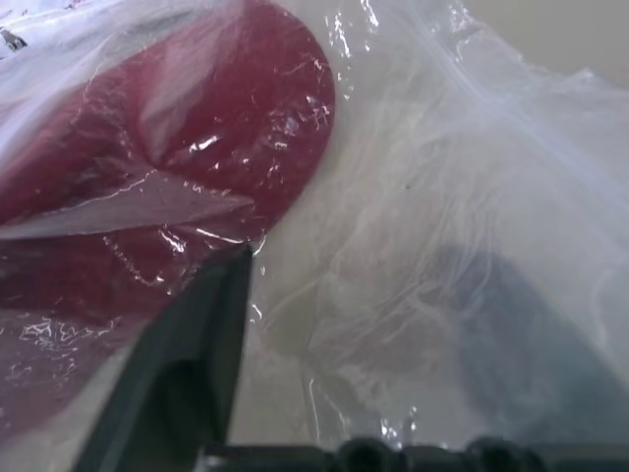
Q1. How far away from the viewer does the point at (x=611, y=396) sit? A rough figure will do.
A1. around 14cm

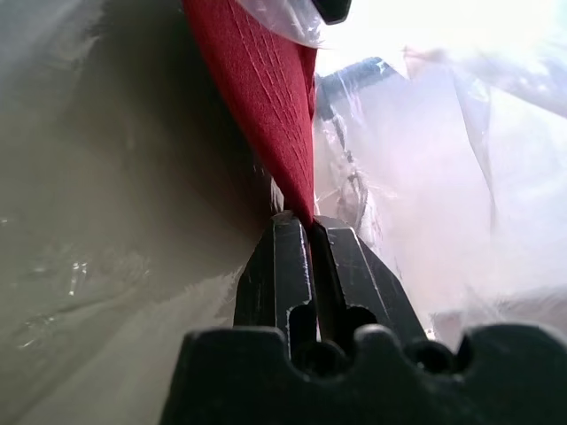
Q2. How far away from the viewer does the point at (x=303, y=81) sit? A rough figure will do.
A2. around 13cm

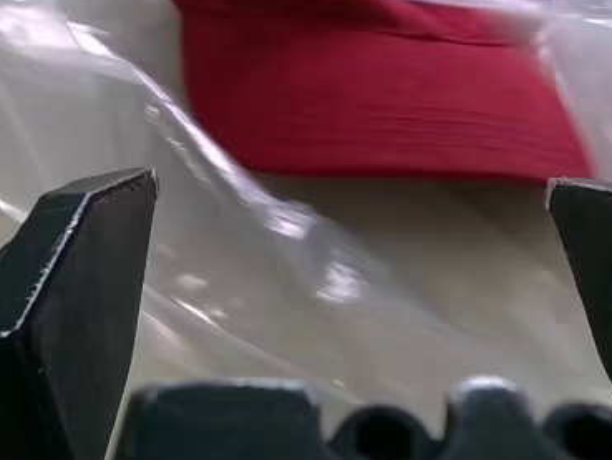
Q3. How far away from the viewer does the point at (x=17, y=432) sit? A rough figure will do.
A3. around 6cm

